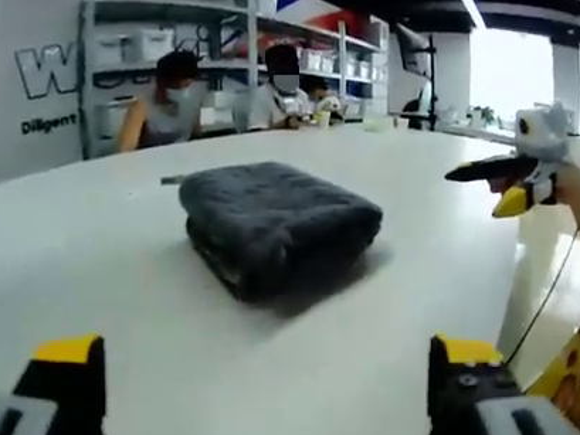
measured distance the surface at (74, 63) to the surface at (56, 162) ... 0.96 meters
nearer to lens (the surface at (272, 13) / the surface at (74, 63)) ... The surface at (74, 63)
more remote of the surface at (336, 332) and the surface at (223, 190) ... The surface at (223, 190)
